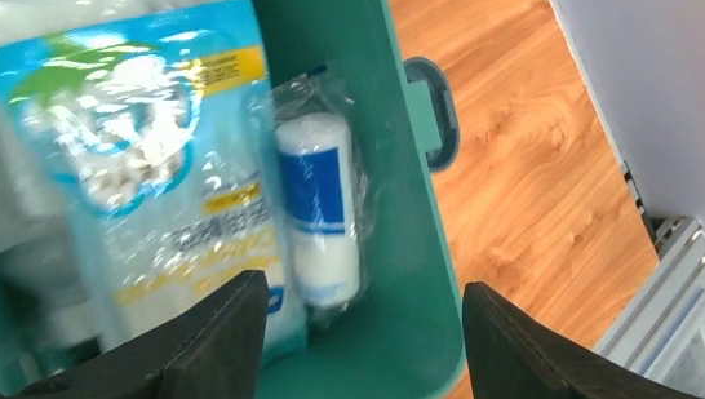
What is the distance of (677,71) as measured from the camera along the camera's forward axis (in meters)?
0.459

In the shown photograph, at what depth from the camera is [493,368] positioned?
108 mm

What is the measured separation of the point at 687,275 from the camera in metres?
0.518

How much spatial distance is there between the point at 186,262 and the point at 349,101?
9.2 centimetres

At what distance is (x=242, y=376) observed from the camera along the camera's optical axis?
12.0 cm

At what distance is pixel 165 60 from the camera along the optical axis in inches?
7.69

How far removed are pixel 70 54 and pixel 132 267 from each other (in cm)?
7.7

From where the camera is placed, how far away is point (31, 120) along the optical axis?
7.01 inches

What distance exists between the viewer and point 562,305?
43.2 centimetres

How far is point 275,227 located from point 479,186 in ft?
0.644

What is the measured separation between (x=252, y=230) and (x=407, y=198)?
66 millimetres

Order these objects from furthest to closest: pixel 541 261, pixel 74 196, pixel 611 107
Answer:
pixel 611 107
pixel 541 261
pixel 74 196

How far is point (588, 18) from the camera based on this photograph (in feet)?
1.607

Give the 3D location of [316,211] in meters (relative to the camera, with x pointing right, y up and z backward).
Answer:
(-0.015, -0.005, -0.232)

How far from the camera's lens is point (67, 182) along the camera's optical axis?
189 millimetres

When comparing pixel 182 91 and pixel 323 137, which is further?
pixel 323 137

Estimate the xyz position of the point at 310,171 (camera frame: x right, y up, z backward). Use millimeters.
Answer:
(-17, 11, -225)

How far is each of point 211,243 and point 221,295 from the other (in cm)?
10.4

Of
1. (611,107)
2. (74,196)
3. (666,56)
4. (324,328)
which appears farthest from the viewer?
(611,107)

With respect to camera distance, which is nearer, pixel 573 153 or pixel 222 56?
pixel 222 56

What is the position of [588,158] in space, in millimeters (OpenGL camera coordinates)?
(192, 33, -449)

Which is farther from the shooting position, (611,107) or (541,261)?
(611,107)

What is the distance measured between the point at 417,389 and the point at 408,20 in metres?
0.241
